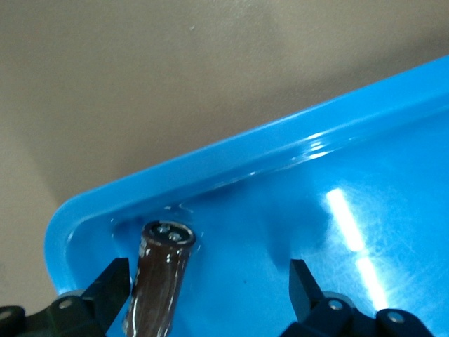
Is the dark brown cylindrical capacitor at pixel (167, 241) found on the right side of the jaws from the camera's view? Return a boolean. false
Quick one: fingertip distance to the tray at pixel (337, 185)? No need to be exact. 9 cm
